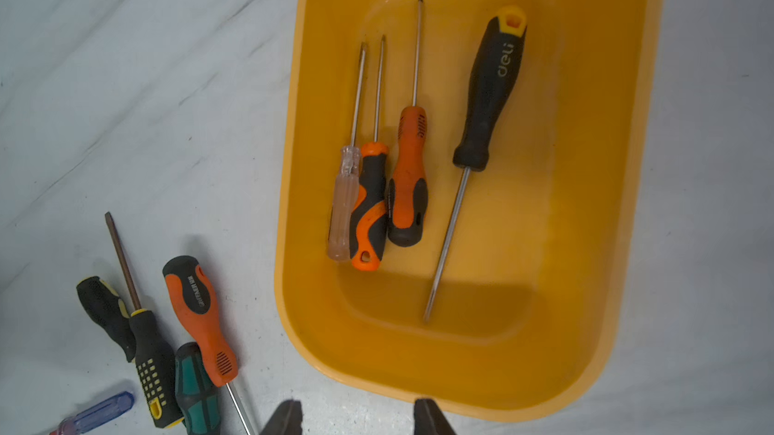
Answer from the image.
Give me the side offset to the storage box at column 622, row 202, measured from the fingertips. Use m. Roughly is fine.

Right 0.11 metres

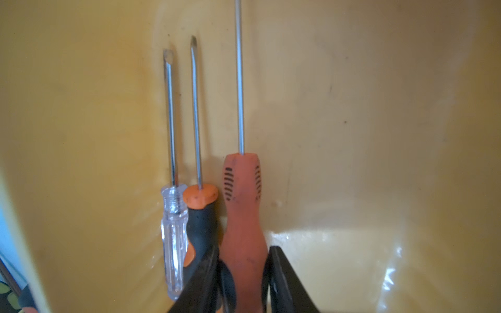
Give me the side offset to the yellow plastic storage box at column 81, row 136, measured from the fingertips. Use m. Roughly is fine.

Left 0.06 metres

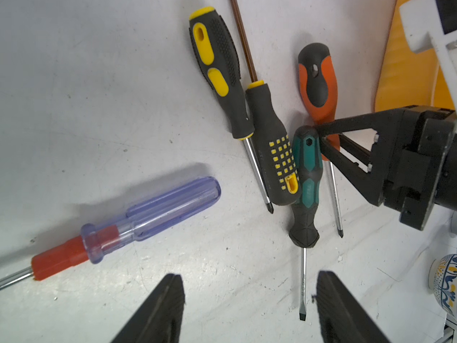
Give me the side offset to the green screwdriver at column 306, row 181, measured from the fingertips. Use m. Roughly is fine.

Right 0.06 metres

